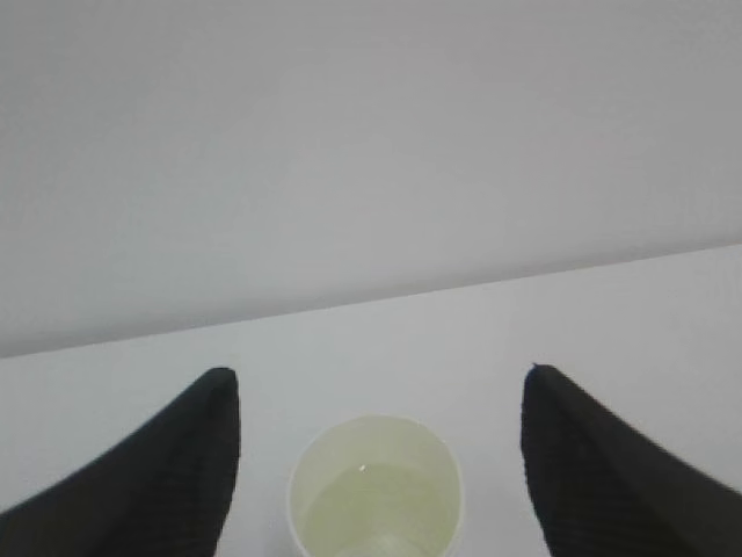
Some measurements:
Prompt: The paper cup at pixel 373,489 — how far ahead of the fingertips along the approach axis in inches? Round it. Digits only.
Response: 6

